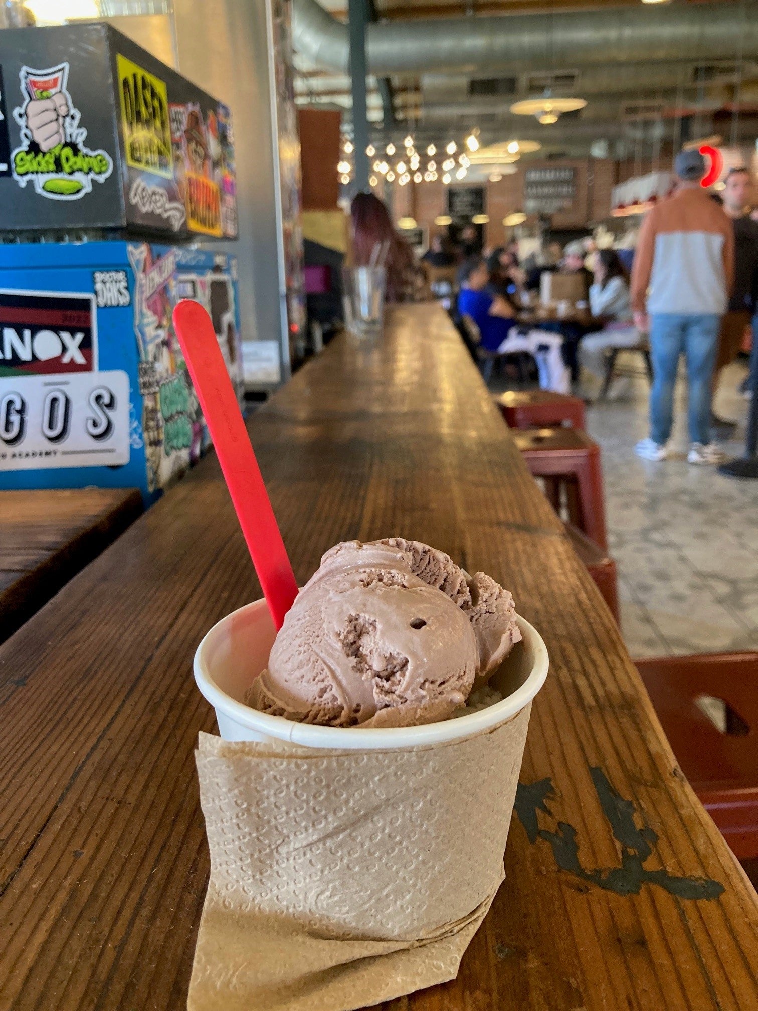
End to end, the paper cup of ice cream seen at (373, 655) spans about 9 centimeters.
